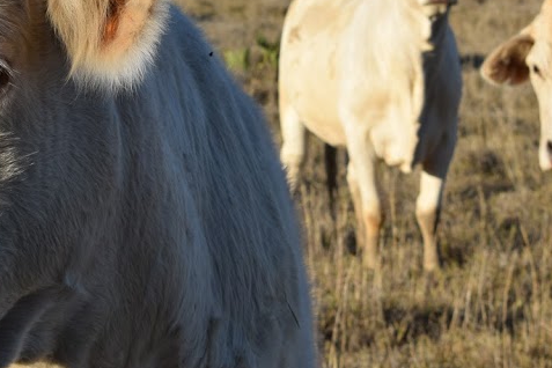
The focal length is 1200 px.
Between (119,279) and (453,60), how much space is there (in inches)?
241

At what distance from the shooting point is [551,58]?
535cm

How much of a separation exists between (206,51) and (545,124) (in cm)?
274

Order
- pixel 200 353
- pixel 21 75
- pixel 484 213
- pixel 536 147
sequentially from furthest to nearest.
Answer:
pixel 536 147, pixel 484 213, pixel 200 353, pixel 21 75

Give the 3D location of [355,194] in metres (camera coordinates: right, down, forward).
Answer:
(0.53, 0.07, 7.99)

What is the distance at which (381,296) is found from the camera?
6.24 m

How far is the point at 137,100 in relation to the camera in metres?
2.37

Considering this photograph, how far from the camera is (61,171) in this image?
217 cm

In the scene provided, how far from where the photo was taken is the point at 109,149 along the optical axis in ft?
7.42

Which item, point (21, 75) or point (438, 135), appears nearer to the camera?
point (21, 75)

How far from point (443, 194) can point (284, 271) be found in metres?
5.22

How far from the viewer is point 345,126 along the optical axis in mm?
8250

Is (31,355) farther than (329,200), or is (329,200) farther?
(329,200)

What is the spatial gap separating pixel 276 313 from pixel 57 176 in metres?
0.81

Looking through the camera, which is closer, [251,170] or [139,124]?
[139,124]

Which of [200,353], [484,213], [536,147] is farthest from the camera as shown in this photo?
[536,147]

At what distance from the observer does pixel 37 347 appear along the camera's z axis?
230cm

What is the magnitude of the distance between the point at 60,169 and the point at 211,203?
55 centimetres

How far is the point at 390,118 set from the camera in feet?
26.4

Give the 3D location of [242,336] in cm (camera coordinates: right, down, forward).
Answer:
(-7, 33, 264)

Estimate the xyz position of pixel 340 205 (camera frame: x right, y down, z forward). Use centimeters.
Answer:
(48, 16, 887)

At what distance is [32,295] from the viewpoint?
2220 mm

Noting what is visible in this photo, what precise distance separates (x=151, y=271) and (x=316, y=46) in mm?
6796
